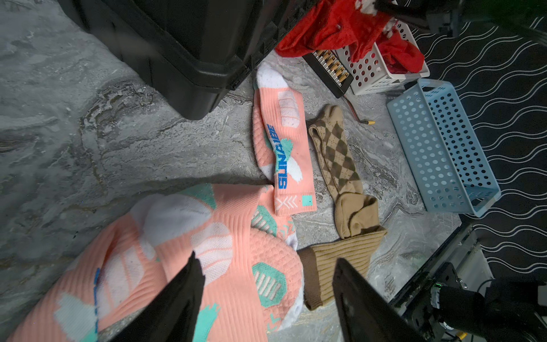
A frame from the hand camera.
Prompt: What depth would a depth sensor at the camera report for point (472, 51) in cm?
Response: I'd say 49.0 cm.

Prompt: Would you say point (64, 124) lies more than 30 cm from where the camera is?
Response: no

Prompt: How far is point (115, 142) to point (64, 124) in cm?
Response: Estimated: 4.4 cm.

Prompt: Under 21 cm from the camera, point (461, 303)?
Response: no

